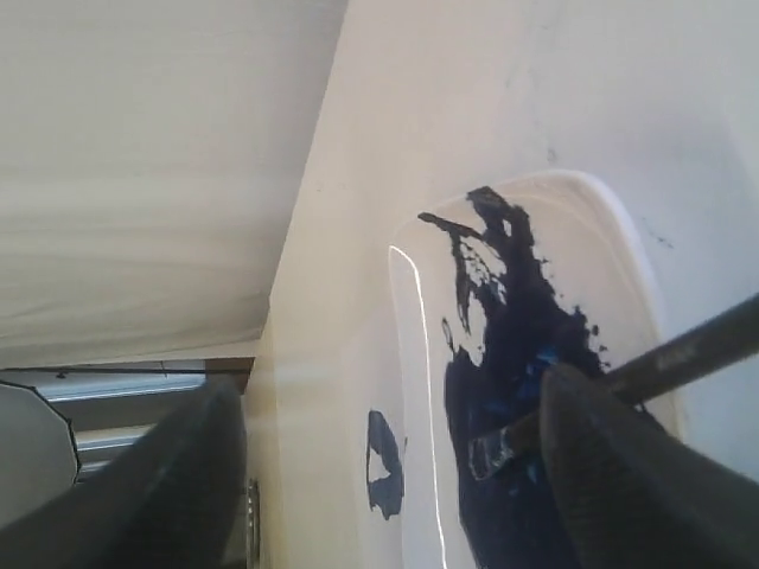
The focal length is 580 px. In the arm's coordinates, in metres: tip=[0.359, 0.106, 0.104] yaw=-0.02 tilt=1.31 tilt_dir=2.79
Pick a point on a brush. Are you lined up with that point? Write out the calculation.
Brush: pixel (688, 350)
Going straight down, the gripper lands at: (681, 401)
Offset right in the image ~ 0.004 m
Offset up in the image ~ 0.013 m
Image right, in the arm's axes = (cos(yaw), sin(yaw)) = (cos(-0.02), sin(-0.02)) = (1.000, -0.020)
Image up, in the arm's axes = (-sin(yaw), cos(yaw)) = (0.020, 1.000)
Move = offset right * image right + offset up * image up = 0.004 * (1.000, -0.020) + 0.013 * (0.020, 1.000) = (0.004, 0.013) m
New position = tip + move = (0.359, 0.106) + (0.004, 0.013) = (0.363, 0.119) m
Length of the move = sqrt(0.004**2 + 0.013**2) = 0.014 m
Lined up (within 0.02 m)? 0.014 < 0.02, so yes
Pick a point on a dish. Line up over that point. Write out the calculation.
Dish: pixel (618, 238)
Going straight down, the gripper lands at: (681, 401)
Offset right in the image ~ -0.053 m
Offset up in the image ~ 0.039 m
Image right, in the arm's axes = (cos(yaw), sin(yaw)) = (cos(-0.02), sin(-0.02)) = (1.000, -0.020)
Image up, in the arm's axes = (-sin(yaw), cos(yaw)) = (0.020, 1.000)
Move = offset right * image right + offset up * image up = -0.053 * (1.000, -0.020) + 0.039 * (0.020, 1.000) = (-0.052, 0.040) m
New position = tip + move = (0.359, 0.106) + (-0.052, 0.040) = (0.307, 0.146) m
Length of the move = sqrt((-0.052)**2 + 0.040**2) = 0.066 m
Lined up already (within 0.02 m)? 0.066 >= 0.02, so no
